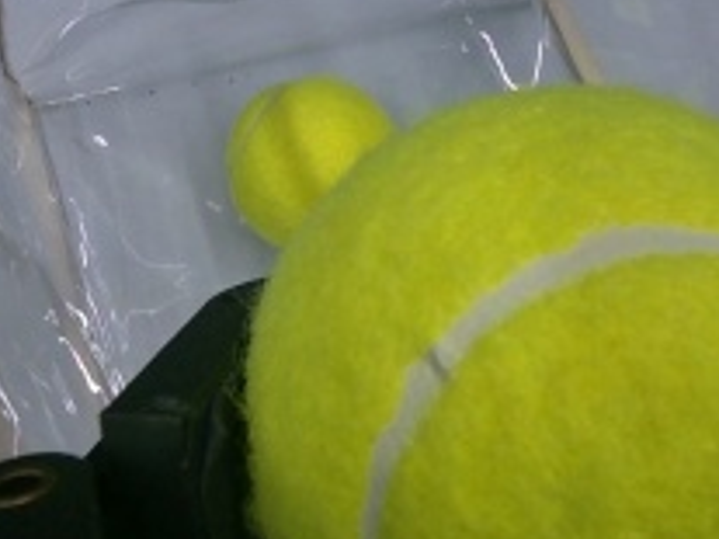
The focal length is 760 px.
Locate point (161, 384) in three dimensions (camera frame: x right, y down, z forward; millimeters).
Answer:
(-19, 11, 76)

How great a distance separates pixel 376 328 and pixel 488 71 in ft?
1.015

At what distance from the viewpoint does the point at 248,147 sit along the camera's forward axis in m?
0.275

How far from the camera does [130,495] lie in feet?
0.238

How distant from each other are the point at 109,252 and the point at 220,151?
0.062m

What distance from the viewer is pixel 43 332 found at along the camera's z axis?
12.50 inches

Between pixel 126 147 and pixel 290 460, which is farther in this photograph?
pixel 126 147

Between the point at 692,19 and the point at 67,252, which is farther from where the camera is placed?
the point at 692,19

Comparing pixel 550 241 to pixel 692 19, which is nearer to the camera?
pixel 550 241

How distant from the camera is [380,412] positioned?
0.194ft

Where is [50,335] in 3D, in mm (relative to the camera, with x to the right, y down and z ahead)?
(-119, 26, 317)

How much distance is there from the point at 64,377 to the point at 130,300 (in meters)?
0.037

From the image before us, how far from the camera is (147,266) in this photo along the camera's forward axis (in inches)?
12.77

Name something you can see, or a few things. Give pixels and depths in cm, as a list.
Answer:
- held tennis ball [581,387]: 5.5 cm

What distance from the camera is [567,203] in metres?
0.060

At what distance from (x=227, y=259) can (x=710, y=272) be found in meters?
0.279

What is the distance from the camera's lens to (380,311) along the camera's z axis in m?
0.062

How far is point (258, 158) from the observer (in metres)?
0.273
